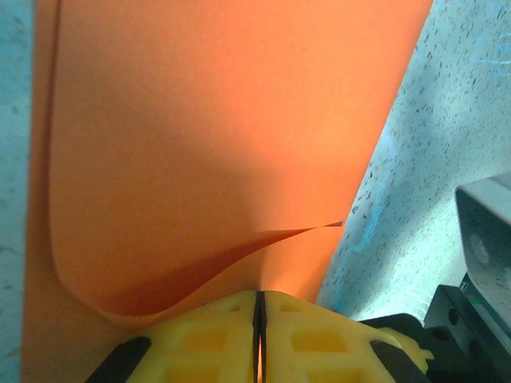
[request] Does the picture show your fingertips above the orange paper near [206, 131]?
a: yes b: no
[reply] b
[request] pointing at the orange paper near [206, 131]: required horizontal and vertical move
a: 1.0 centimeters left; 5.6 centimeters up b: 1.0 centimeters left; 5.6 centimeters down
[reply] a
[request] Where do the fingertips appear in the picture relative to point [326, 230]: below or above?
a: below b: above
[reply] a
